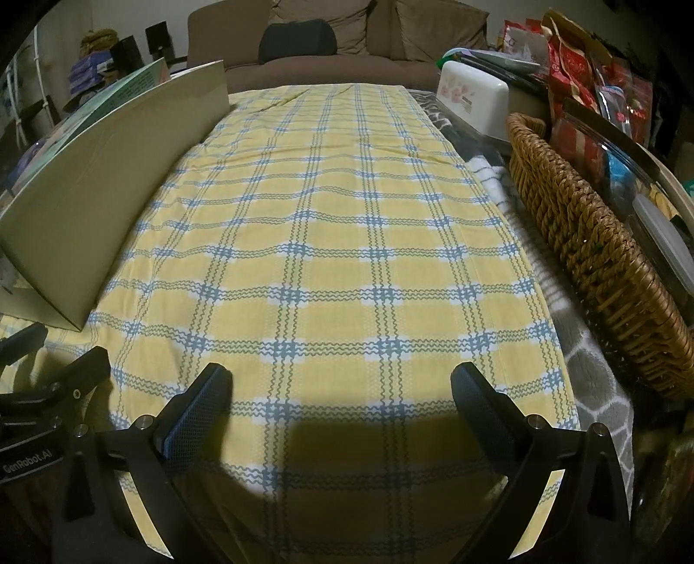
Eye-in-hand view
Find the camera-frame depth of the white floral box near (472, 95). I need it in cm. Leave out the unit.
22.8
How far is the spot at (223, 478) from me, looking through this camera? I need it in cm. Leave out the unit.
7.9
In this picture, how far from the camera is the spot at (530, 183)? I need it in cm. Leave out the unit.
13.3
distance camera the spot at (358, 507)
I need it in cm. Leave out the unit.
7.5
